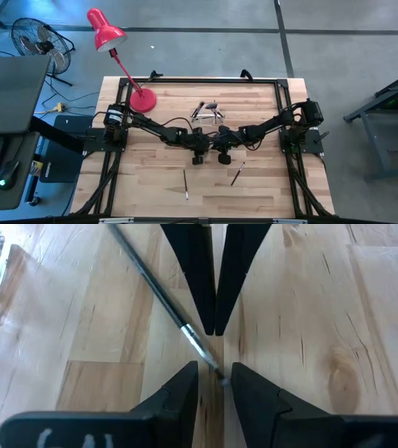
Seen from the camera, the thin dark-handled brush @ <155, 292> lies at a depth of 12.7 centimeters.
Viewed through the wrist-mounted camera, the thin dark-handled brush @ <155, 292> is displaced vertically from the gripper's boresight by 3.9 centimeters up.
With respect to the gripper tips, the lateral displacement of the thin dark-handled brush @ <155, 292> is 3.8 centimeters left.
